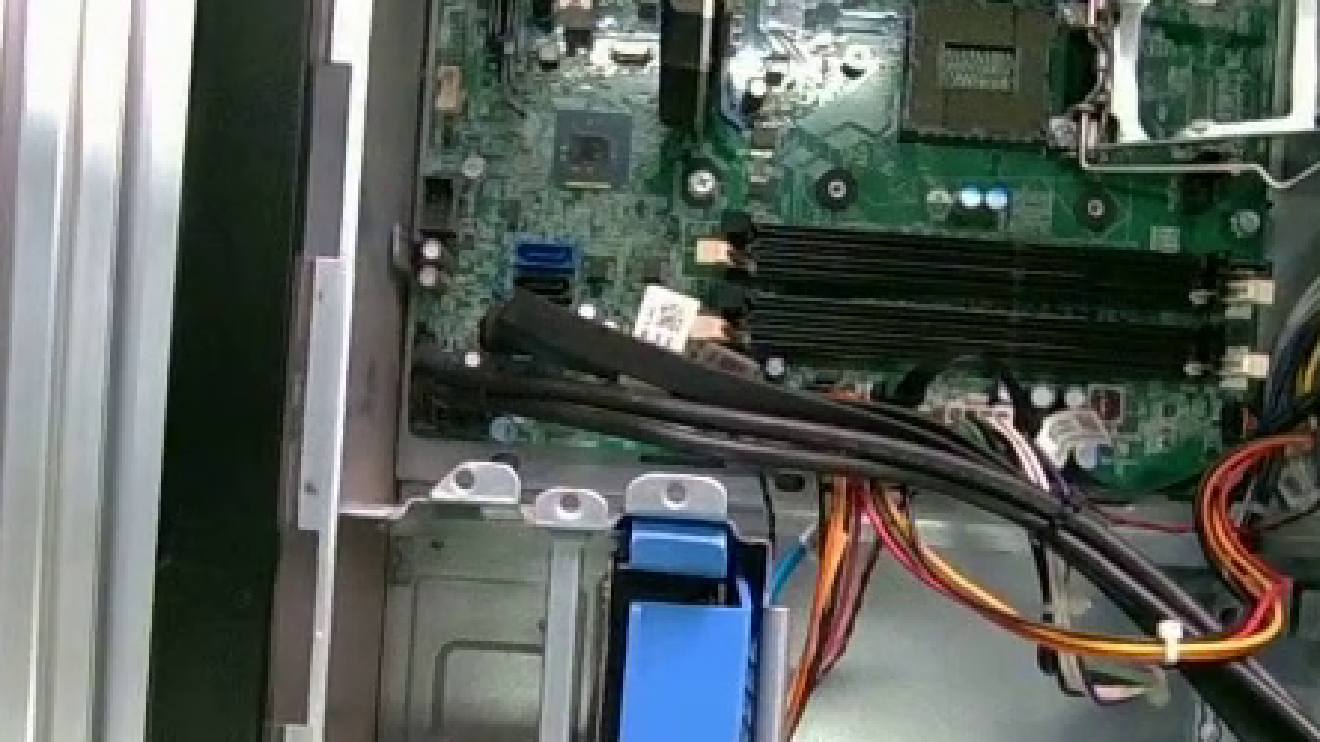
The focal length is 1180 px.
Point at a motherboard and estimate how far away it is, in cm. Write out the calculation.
Pixel: (773, 58)
Edges: (431, 83), (1212, 141)
Size in the image = √((1212 - 431)² + (141 - 83)²) = 783 px
True size ≈ 21.9 cm
Depth = focal length · true size / size in the image = 1180 · 21.9 / 783 = 33.0 cm
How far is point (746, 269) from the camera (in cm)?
33.1
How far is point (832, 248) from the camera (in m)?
0.334
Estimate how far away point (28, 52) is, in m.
0.360
